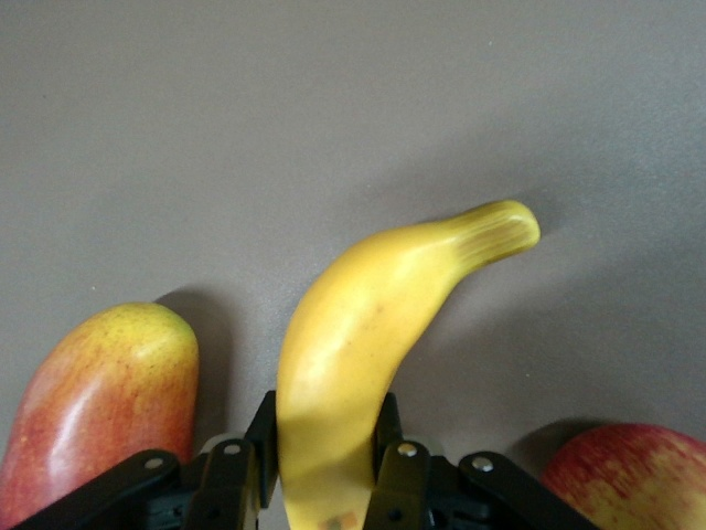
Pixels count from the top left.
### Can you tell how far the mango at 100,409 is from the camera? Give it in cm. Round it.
14 centimetres

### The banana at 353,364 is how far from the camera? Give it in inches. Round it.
5 inches

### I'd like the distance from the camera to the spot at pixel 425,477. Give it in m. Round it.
0.11 metres

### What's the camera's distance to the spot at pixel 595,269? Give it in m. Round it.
0.15 metres

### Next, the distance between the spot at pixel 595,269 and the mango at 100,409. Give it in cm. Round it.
18 centimetres

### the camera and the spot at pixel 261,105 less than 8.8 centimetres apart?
No

